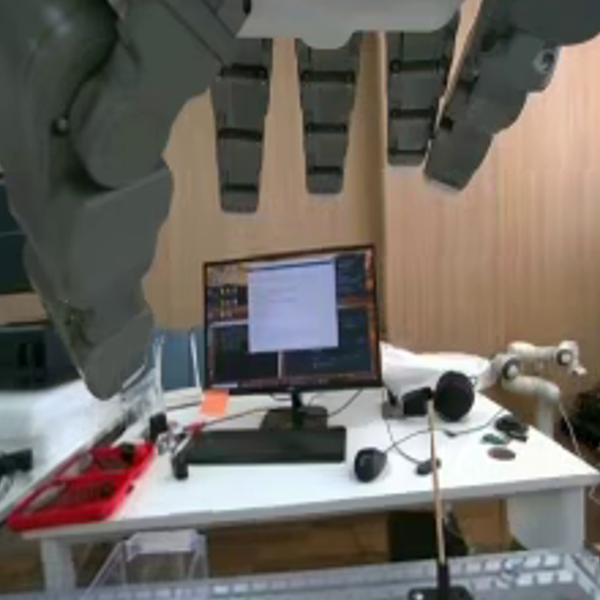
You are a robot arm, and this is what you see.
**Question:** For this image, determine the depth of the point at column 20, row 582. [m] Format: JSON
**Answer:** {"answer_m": 1.83}

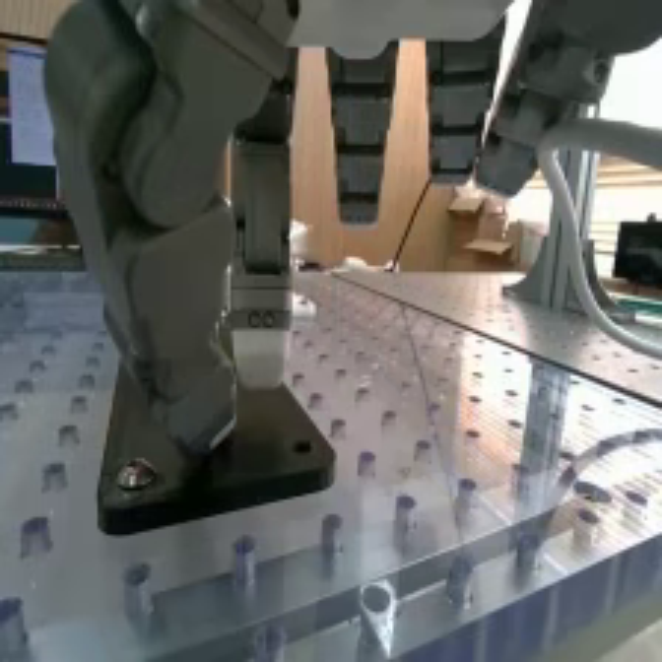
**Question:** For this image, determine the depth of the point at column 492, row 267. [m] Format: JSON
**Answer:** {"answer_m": 3.05}

